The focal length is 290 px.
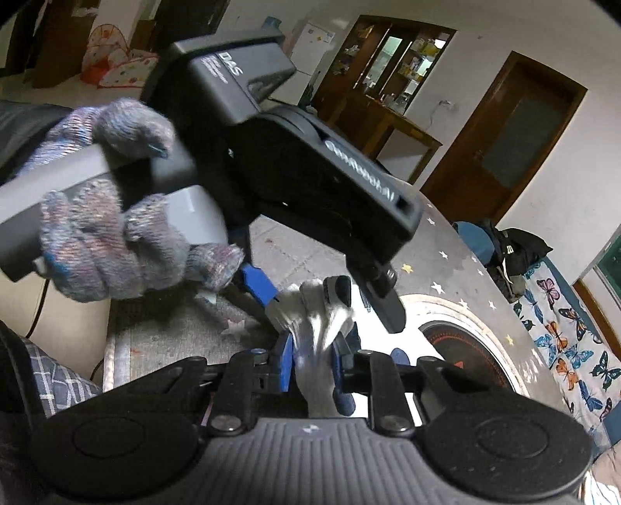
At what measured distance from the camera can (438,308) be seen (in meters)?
0.367

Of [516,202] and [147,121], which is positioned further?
[516,202]

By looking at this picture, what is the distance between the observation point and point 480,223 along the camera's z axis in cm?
156.5

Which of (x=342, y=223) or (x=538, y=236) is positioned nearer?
(x=342, y=223)

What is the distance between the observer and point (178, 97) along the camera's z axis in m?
0.102

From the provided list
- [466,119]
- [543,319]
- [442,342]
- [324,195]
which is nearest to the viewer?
[324,195]

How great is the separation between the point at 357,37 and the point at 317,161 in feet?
16.354

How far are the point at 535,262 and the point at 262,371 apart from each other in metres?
2.101

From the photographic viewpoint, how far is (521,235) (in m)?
1.626

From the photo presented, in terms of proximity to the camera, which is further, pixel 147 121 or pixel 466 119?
pixel 466 119

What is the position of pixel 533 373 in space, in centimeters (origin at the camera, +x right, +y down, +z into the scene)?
(40.1, 18.9, 37.7)

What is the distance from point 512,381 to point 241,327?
1.300ft

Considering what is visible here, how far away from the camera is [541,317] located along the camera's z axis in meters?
1.325

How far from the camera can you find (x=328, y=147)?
98mm

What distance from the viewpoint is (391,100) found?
2.516 metres

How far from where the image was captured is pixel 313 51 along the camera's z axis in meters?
3.406

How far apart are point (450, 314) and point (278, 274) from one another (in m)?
0.255

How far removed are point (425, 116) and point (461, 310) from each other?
2.964 meters

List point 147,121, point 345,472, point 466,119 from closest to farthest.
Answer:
point 345,472
point 147,121
point 466,119

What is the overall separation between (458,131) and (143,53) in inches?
136.05

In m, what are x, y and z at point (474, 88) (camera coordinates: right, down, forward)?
(1.585, -1.749, 2.064)

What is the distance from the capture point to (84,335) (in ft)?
2.161

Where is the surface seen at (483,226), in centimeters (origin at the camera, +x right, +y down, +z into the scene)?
(104.6, -25.4, 151.8)
